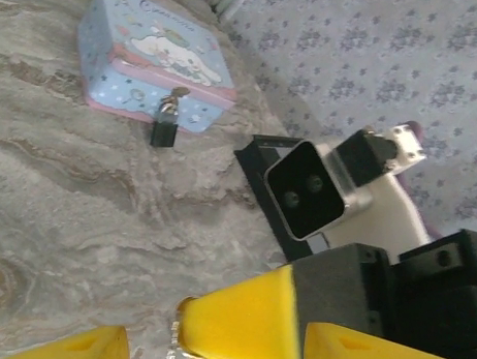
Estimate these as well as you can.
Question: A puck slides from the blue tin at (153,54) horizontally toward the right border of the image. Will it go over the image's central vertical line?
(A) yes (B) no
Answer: (A) yes

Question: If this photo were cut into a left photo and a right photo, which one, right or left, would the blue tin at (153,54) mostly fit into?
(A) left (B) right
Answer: (A) left

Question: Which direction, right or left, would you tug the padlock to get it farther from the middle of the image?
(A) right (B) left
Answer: (B) left

